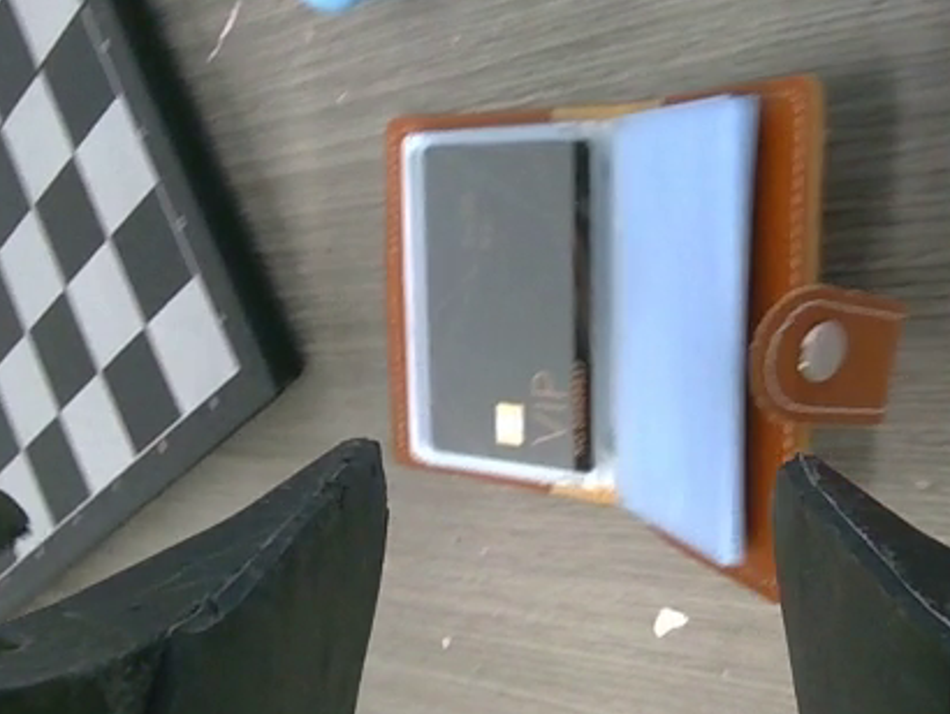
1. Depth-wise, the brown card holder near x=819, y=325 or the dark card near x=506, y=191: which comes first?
brown card holder
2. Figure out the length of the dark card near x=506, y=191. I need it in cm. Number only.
8.4
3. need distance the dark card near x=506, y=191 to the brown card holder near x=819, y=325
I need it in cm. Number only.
12.9
